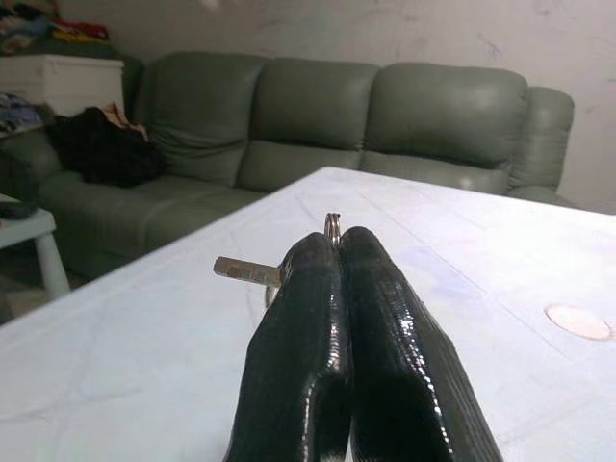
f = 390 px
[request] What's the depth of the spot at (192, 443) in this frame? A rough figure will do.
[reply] That's 19 cm.
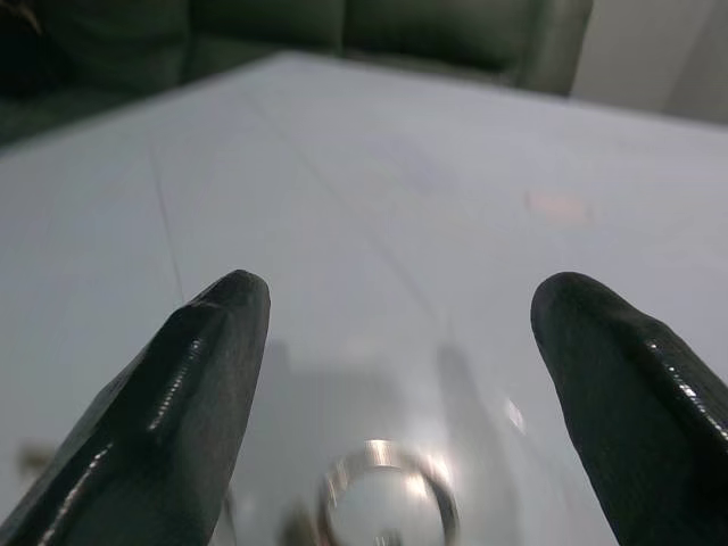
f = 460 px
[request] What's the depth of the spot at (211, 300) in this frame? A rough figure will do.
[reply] That's 8 cm.
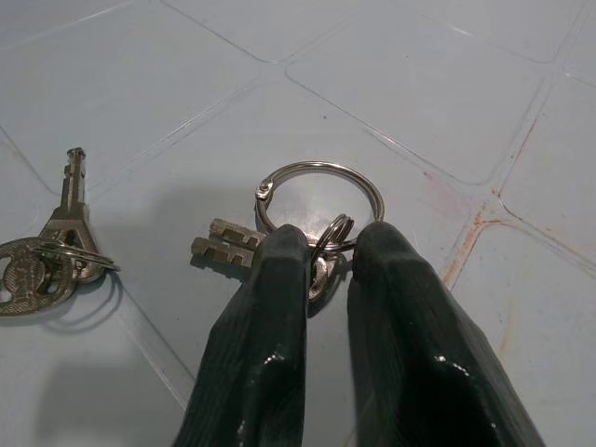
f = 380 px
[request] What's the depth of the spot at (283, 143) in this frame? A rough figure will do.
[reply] That's 14 cm.
